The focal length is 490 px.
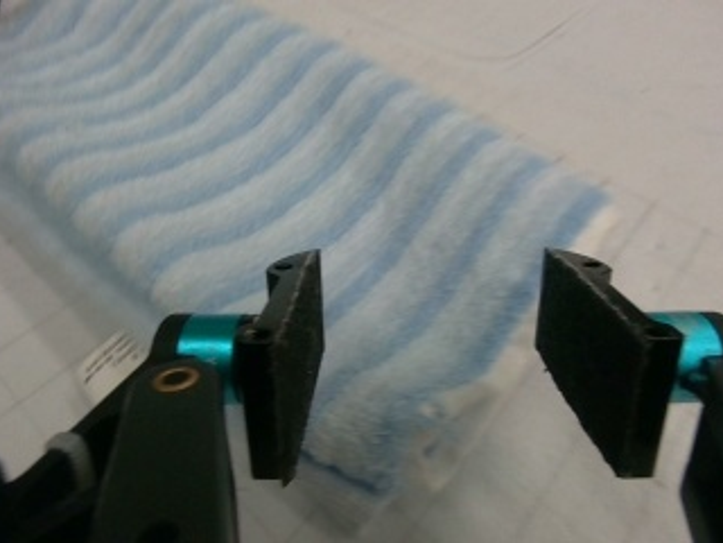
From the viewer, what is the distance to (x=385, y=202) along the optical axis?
0.136 metres

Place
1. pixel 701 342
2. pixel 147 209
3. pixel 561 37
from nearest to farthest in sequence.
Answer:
1. pixel 701 342
2. pixel 147 209
3. pixel 561 37

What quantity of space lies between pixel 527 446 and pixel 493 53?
0.195 metres

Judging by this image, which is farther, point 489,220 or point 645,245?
point 645,245

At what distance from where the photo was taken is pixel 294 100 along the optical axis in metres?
0.168

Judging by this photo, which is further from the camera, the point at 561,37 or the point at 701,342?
the point at 561,37

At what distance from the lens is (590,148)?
0.198 meters

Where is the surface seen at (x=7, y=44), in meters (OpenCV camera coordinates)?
(-0.163, -0.105, 0.232)

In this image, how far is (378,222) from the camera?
5.23 inches

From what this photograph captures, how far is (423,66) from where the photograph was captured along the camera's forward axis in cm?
23.3

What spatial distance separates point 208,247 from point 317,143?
5.2 centimetres

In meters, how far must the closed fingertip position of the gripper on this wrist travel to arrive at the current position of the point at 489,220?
0.025

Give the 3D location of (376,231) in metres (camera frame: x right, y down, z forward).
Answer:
(0.004, -0.011, 0.131)

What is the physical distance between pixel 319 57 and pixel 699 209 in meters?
0.149

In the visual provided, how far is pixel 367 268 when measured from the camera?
0.407 feet

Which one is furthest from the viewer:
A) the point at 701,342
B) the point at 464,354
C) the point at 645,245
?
the point at 645,245

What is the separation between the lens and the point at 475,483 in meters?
0.120

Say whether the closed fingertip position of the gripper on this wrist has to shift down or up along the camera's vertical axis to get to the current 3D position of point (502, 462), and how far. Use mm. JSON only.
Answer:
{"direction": "down", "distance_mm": 42}

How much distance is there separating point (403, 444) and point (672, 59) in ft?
0.821

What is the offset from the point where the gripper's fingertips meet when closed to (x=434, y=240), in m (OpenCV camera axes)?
(0.005, -0.014, 0.008)

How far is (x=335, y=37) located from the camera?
0.822 feet

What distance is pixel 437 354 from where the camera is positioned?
0.100m

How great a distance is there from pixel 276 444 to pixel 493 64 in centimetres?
22.4

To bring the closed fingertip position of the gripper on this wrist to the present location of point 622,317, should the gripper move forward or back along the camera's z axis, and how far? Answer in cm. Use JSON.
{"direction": "back", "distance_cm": 4.2}

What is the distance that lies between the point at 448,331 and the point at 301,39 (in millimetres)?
127

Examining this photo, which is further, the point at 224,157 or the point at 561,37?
the point at 561,37

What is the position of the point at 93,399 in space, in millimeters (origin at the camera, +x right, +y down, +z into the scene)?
(-71, 34, 133)
